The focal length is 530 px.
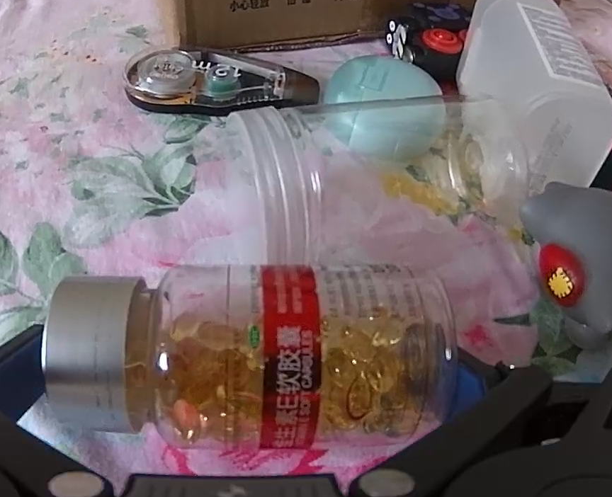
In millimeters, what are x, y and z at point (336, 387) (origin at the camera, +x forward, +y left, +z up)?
(111, -7, -30)

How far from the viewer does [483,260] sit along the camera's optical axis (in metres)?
0.187

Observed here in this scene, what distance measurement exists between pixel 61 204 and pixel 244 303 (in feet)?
0.349

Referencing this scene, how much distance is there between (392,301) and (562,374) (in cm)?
8.5

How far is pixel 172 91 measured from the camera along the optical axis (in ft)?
0.706

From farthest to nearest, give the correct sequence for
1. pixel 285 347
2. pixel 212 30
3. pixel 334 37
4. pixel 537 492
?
pixel 334 37, pixel 212 30, pixel 285 347, pixel 537 492

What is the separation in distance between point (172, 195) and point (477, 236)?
116 millimetres

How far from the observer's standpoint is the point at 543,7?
7.54 inches

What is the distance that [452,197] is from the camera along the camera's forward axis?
20.5cm

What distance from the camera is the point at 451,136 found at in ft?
0.688

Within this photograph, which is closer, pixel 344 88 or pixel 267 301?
pixel 267 301

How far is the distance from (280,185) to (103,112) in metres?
0.121

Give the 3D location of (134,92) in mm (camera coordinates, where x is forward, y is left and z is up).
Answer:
(215, 74, 68)

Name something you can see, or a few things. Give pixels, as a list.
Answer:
- clear capsule bottle (259, 361)
- clear empty jar (309, 183)

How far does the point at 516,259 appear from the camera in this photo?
0.189 metres

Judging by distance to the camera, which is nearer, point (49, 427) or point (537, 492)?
point (537, 492)

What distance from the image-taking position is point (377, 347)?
4.49 inches

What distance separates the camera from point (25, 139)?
0.650ft
